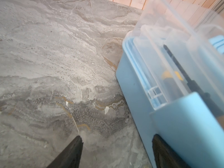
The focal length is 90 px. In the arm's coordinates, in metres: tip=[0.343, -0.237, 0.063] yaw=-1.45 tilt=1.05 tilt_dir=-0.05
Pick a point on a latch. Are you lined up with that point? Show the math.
Latch: at (189, 123)
Where the gripper would land if lowered vertically: (106, 143)
Error right in the image ≈ 0.031 m
Error up in the image ≈ 0.006 m
Image right, in the arm's axes = (cos(yaw), sin(yaw)) = (cos(-1.45), sin(-1.45)) = (0.121, -0.993)
Image up, in the arm's axes = (-sin(yaw), cos(yaw)) = (0.993, 0.121)
Move = error right * image right + error up * image up = 0.031 * (0.121, -0.993) + 0.006 * (0.993, 0.121) = (0.010, -0.030) m
New position = tip + move = (0.343, -0.237) + (0.010, -0.030) = (0.353, -0.267) m
Length of the move = sqrt(0.010^2 + (-0.030)^2) = 0.032 m
Lined up (within 0.02 m)? 0.032 >= 0.02, so no
